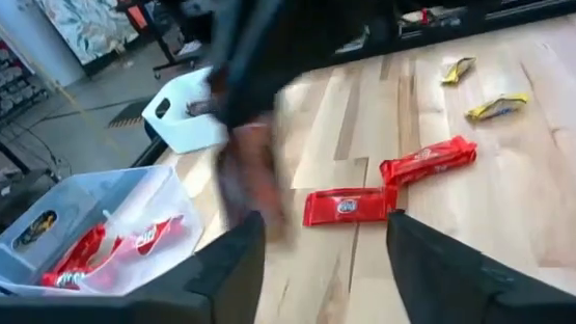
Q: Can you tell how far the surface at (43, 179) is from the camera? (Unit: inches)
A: 116.1
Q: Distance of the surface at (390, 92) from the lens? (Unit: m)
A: 0.476
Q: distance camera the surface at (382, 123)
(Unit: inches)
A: 16.8
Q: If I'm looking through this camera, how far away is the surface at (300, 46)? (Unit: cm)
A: 13.8
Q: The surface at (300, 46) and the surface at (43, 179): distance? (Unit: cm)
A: 353.3
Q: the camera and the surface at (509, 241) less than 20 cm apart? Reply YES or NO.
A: NO
